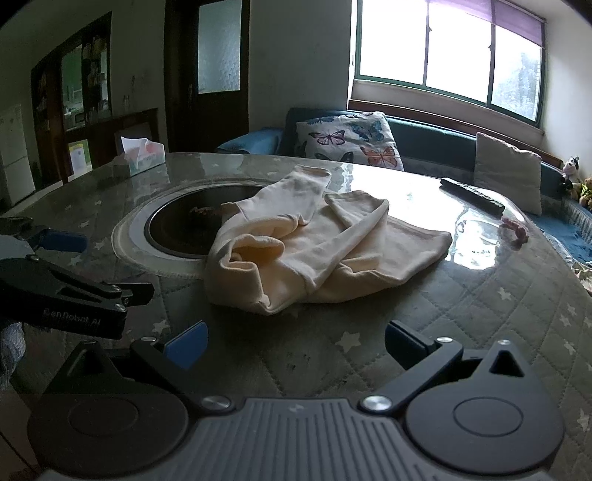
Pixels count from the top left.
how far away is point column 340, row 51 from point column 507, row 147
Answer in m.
1.345

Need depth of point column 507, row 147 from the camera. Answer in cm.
134.9

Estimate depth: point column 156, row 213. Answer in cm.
40.0

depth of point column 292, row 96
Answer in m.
1.800

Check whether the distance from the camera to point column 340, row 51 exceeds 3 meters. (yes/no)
no

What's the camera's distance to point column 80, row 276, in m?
0.133

